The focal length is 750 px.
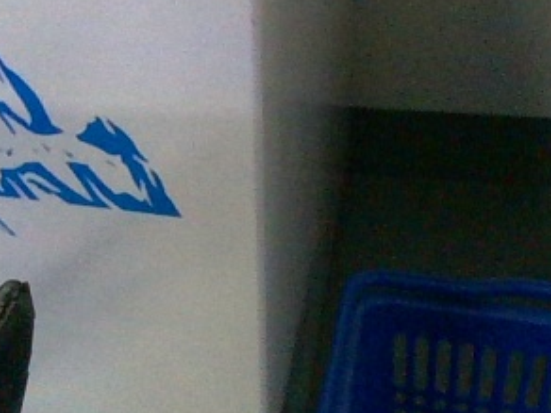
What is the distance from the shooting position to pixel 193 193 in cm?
32.1

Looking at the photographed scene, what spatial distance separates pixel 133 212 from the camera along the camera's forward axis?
33.0 centimetres

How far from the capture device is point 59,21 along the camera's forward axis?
0.28 m

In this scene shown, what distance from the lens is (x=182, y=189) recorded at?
1.050 ft

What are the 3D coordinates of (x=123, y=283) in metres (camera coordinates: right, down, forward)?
(-0.071, 0.036, 0.358)

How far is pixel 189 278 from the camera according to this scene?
0.35 meters

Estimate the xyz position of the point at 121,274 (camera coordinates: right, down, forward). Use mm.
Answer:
(-72, 31, 354)

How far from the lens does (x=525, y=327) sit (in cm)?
51.2

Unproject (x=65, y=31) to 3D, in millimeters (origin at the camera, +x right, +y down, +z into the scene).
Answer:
(-80, -67, 282)

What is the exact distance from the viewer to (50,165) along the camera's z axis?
1.050ft

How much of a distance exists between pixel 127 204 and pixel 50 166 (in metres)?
0.04

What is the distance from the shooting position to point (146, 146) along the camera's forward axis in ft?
1.01

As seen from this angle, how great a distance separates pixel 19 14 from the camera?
0.28 metres

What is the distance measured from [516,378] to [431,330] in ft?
0.26
